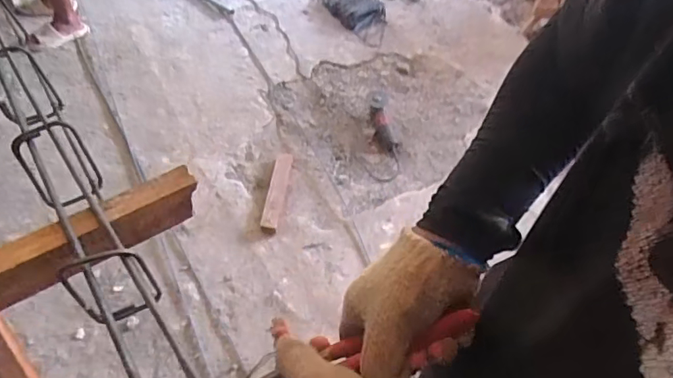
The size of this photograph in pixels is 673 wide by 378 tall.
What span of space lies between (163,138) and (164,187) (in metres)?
1.489

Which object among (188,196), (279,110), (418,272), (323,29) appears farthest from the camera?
(323,29)

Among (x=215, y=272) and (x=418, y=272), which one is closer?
(x=418, y=272)

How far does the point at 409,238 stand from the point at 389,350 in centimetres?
7.9

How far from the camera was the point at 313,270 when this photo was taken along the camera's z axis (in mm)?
1653

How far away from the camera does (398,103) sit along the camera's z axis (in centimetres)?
229.0

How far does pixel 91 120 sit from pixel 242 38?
0.856 meters

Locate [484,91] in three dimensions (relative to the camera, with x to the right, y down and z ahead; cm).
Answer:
(68.9, -45.3, 234.5)

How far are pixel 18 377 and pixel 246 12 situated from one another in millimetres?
2296

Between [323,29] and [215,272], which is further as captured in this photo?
[323,29]

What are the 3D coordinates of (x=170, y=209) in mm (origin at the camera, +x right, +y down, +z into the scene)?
(-204, 26, 622)

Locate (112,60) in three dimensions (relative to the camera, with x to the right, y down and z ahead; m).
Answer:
(-1.006, -0.576, 2.265)

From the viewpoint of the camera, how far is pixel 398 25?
105.76 inches

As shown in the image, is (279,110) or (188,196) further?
(279,110)

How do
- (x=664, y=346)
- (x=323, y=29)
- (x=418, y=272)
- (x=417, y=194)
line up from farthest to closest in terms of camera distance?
(x=323, y=29), (x=417, y=194), (x=418, y=272), (x=664, y=346)

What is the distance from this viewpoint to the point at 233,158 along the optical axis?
1.959 metres

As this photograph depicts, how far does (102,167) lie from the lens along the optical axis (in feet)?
6.200

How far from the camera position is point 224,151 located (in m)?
1.967

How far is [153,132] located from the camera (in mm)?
2023

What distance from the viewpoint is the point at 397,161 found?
6.753ft

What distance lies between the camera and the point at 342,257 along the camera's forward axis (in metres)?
1.686

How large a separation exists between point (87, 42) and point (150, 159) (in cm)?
92.6

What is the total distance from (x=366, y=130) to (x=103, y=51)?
49.14 inches
